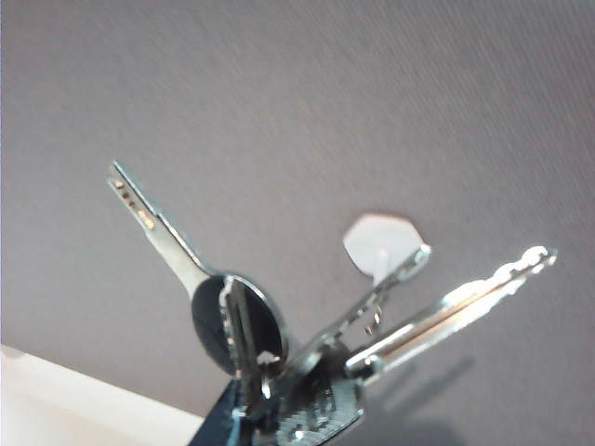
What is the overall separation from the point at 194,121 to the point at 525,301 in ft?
0.465

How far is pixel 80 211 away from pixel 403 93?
0.168 meters

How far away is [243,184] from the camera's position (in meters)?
0.169

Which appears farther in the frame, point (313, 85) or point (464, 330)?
point (464, 330)

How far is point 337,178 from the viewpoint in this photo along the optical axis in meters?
0.153

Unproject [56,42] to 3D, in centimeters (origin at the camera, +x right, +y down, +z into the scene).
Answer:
(-8.9, -6.5, 15.3)

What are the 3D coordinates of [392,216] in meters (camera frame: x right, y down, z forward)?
(0.033, -0.002, 0.156)

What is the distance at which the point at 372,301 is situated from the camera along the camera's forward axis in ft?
0.602

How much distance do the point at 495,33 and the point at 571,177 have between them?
4.9 centimetres

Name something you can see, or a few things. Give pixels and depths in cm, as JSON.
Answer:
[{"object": "white hexagonal hook", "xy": [376, 242], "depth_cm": 16.3}]

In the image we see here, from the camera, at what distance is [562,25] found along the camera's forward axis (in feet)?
0.339

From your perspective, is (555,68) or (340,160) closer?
(555,68)

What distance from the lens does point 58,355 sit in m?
0.356

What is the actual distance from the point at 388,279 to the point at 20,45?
6.60 inches

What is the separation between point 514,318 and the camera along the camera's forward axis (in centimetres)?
16.9

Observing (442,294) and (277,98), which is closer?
(277,98)

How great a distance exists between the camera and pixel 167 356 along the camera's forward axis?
285mm

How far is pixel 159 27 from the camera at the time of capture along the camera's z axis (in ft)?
0.453
